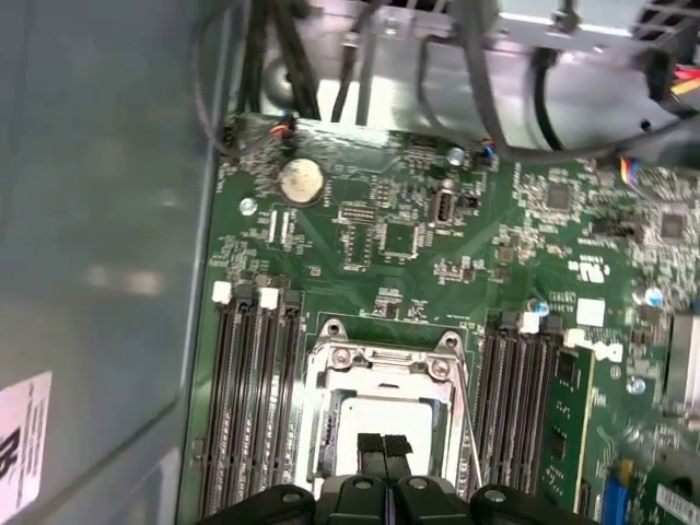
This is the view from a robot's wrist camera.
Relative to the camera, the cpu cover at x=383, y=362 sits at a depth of 19.8 centimetres.
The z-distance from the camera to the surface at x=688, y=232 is 20.9 centimetres.
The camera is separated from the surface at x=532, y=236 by 20.7 centimetres.
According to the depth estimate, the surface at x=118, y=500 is 14.4 centimetres from the camera.
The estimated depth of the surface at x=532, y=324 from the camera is 18.8 centimetres.
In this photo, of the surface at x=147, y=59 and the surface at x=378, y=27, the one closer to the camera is the surface at x=147, y=59.
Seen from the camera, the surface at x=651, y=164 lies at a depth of 20.9 centimetres.
